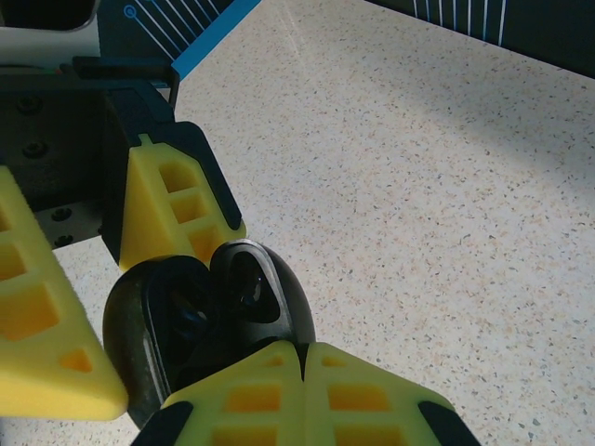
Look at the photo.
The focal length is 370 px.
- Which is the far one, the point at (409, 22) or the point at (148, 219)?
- The point at (409, 22).
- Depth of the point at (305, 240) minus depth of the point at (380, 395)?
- 29.9 cm.
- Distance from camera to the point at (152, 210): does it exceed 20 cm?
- No.
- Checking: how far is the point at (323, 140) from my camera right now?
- 40.8 cm.
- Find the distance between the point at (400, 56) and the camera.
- 41.3 cm.
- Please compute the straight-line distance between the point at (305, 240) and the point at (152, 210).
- 26.8 cm.
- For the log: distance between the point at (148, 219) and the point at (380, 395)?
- 7.9 cm.
